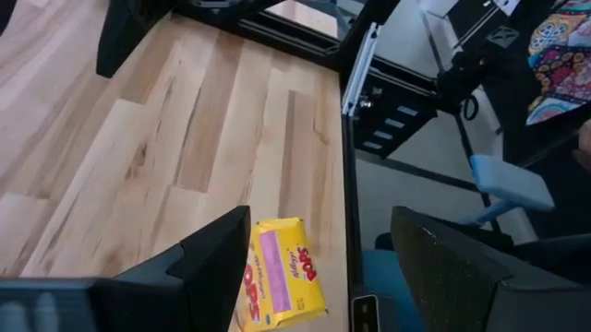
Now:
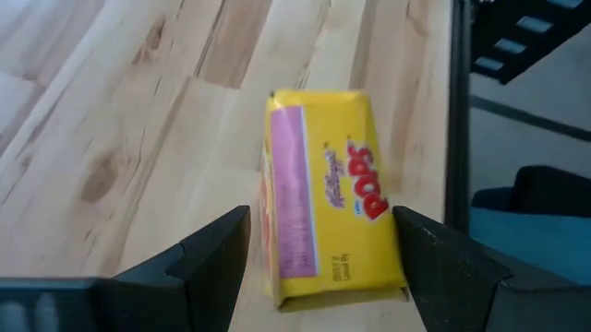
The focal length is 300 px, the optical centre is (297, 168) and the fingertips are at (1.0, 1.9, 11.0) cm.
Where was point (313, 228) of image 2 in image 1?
[287, 288]
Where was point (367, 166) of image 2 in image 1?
[306, 256]
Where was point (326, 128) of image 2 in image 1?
[287, 241]
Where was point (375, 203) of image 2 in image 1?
[311, 273]
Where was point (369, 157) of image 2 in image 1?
[306, 252]
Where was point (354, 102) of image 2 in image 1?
[297, 226]
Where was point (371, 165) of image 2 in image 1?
[308, 255]
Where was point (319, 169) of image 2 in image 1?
[286, 260]
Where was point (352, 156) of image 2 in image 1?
[299, 253]
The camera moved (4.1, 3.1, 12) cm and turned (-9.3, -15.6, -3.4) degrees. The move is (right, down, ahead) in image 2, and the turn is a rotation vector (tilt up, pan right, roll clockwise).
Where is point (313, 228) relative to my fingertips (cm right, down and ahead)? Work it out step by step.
Same point in image 1: (287, 288)
Lens distortion: small
Corrected for the turn = (287, 288) rotated by (9.3, 15.6, 3.4) degrees = (363, 238)
Disparity in x = 363 - 313 = 50 px
Pixels from centre = 363 - 297 = 66 px
Depth = (focal length * move right - pixels from centre * move ahead) / disparity = (300 * 4.1 - 66 * 12) / 50 = (1230 - 792) / 50 = 438 / 50 = 8.8 cm
Right of the camera = (x - centre x) * depth / focal length = (313 - 297) * 8.8 / 300 = 0.5 cm
Down from the camera = (y - centre y) * depth / focal length = (228 - 168) * 8.8 / 300 = 1.8 cm
Offset = (right, down, depth) - fingertips = (0.5, 1.8, 8.8) - (1.0, 1.9, 11.0) = (-0.5, -0.1, -2.2) cm
Between the fingers? yes
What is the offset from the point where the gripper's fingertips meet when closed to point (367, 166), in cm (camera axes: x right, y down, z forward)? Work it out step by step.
Same point in image 1: (306, 256)
Lens distortion: small
Corrected for the turn = (306, 256) rotated by (9.3, 15.6, 3.4) degrees = (385, 210)
Disparity in y = 210 - 166 = 44 px
Pixels from centre = 210 - 168 = 42 px
Depth = (focal length * move down - pixels from centre * move ahead) / disparity = (300 * 3.1 - 42 * 12) / 44 = (930 - 504) / 44 = 426 / 44 = 9.7 cm
Right of the camera = (x - centre x) * depth / focal length = (367 - 297) * 9.7 / 300 = 2.3 cm
Down from the camera = (y - centre y) * depth / focal length = (166 - 168) * 9.7 / 300 = -0.1 cm
Offset = (right, down, depth) - fingertips = (2.3, -0.1, 9.7) - (1.0, 1.9, 11.0) = (1.3, -2.0, -1.3) cm
Between the fingers? no
